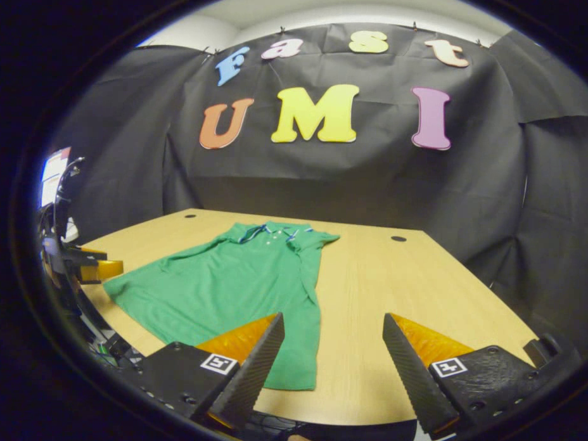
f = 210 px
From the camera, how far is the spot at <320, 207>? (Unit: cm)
I'd estimate 80.0 centimeters.
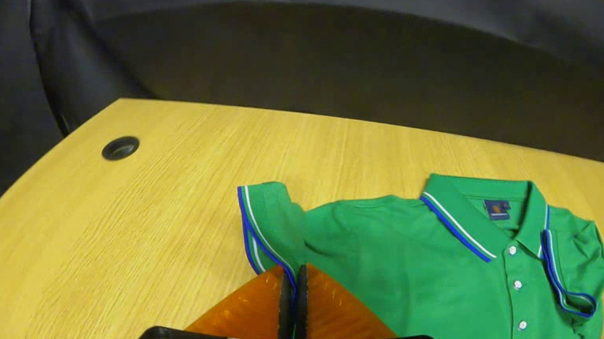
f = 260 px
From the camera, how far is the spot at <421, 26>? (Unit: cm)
I'd estimate 19.5 centimeters.
